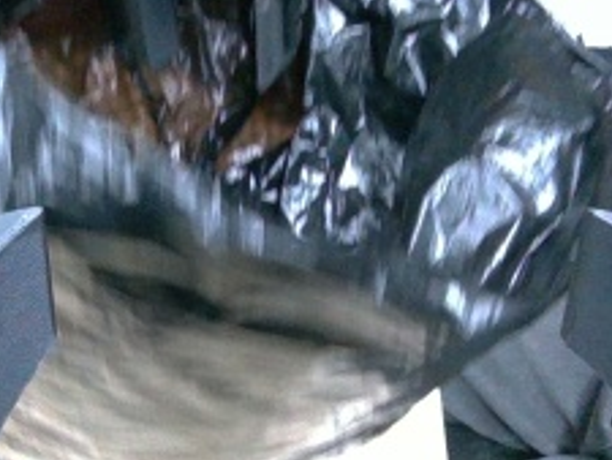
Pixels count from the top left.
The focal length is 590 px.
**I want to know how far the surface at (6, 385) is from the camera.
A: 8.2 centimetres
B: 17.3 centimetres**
A

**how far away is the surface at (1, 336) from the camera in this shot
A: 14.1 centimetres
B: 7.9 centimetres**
B

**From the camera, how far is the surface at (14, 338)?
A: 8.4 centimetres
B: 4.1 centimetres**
A

